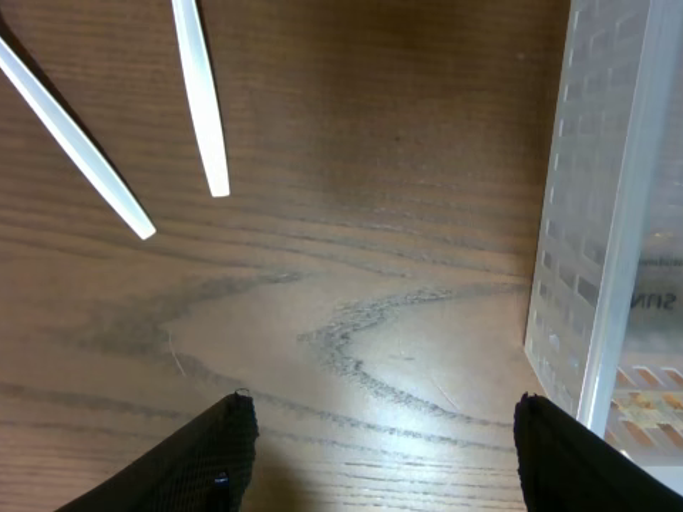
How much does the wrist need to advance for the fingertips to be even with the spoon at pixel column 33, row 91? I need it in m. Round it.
Around 0.13m
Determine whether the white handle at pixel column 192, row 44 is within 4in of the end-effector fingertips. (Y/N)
N
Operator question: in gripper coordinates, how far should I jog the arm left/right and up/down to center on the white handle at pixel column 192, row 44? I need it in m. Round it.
0.08m to the left / 0.07m up
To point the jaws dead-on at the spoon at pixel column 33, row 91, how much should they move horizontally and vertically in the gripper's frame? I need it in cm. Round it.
14cm to the left / 5cm up
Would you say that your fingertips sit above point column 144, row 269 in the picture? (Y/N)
N
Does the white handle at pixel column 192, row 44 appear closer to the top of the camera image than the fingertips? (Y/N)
Y
